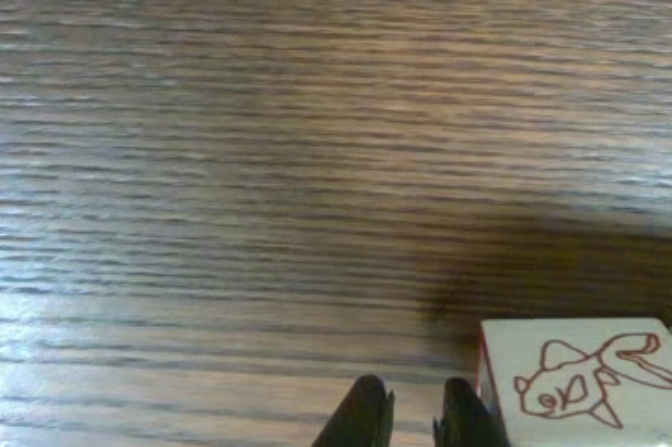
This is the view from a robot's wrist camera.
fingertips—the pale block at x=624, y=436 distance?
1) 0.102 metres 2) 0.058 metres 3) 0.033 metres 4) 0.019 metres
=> 3)
